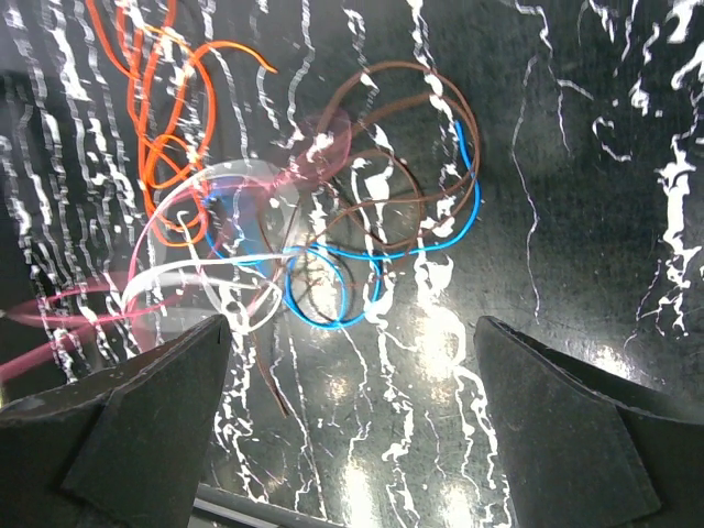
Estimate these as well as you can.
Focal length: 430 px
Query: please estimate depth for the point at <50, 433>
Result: Maybe 61 millimeters.
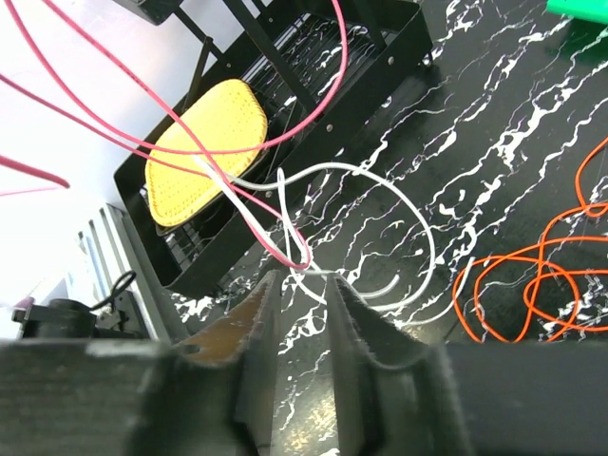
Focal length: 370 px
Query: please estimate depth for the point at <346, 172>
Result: Maybe 429 millimeters.
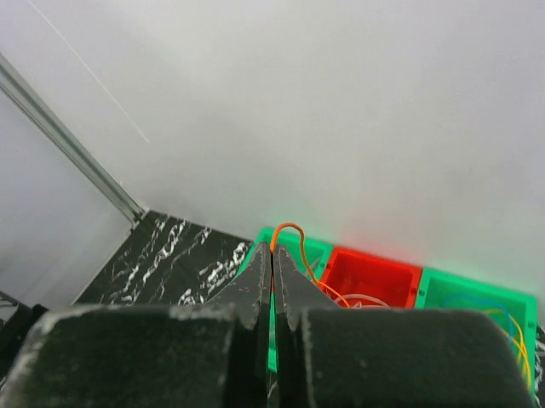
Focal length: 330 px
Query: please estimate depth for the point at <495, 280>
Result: Maybe 385 millimeters.
